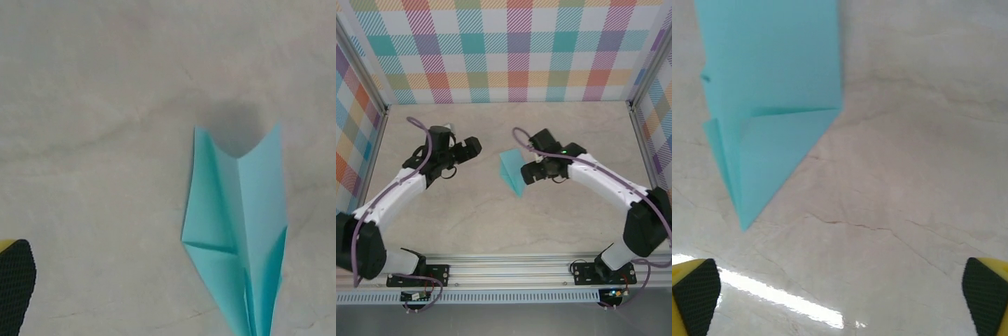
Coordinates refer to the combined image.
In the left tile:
What lateral offset separates the paper plane at [237, 235] from the gripper's fingertips?
=> right by 37 millimeters
Advance the TCP 320 millimeters along its approach direction: would it remain short of the paper plane at [237, 235]? Answer yes or no.
=> no
